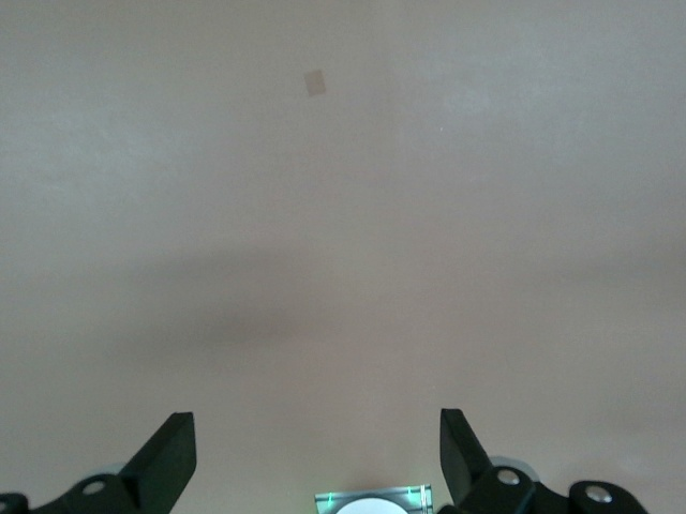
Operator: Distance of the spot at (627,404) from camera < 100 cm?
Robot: Yes.
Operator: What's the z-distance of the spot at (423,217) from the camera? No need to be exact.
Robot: 58 cm.
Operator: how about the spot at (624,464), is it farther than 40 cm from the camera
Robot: Yes.
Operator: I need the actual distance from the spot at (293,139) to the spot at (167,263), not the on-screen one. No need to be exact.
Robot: 25 cm.
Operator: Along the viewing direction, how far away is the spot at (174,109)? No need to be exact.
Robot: 55 cm.
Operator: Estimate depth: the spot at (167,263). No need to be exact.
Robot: 60 cm.
